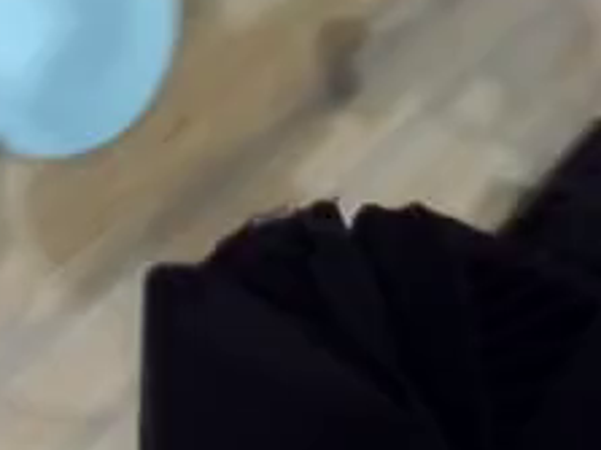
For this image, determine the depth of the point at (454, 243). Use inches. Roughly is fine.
7
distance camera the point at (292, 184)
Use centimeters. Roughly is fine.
46
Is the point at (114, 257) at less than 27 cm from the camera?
No.
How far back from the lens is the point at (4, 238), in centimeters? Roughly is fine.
34
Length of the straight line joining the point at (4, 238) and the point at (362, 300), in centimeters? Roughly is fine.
21
